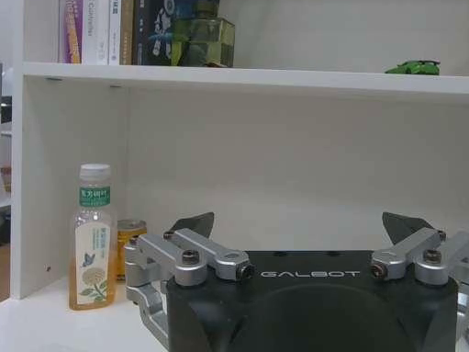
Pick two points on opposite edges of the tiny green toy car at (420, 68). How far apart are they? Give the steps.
True size ≈ 4.9 cm
Edges: (396, 68), (438, 68)
Size in the image = 438 − 396 = 42 px
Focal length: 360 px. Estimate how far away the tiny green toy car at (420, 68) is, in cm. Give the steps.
Depth = focal length × true size / size in the image = 360 × 4.9 / 42 = 42.0 cm
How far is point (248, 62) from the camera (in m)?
0.675
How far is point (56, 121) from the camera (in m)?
0.561
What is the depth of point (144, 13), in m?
0.513
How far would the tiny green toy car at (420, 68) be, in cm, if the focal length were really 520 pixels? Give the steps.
Depth = focal length × true size / size in the image = 520 × 4.9 / 42 = 60.7 cm
